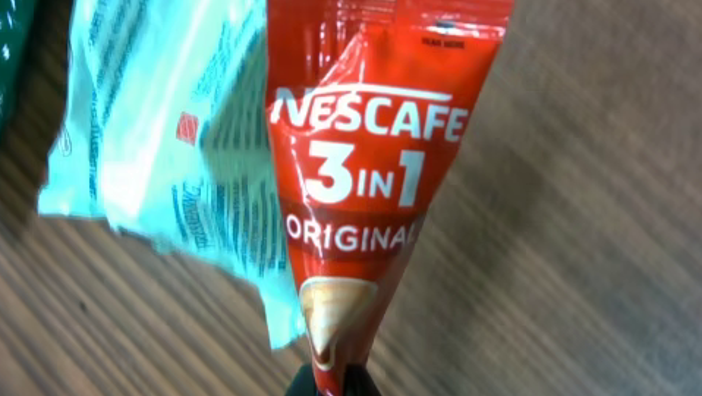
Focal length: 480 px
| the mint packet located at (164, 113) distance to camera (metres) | 0.093 |
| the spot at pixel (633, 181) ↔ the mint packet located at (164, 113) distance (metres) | 0.103 |
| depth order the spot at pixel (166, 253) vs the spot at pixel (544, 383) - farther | spot at pixel (166, 253) |
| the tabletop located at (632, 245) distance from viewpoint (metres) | 0.112 |
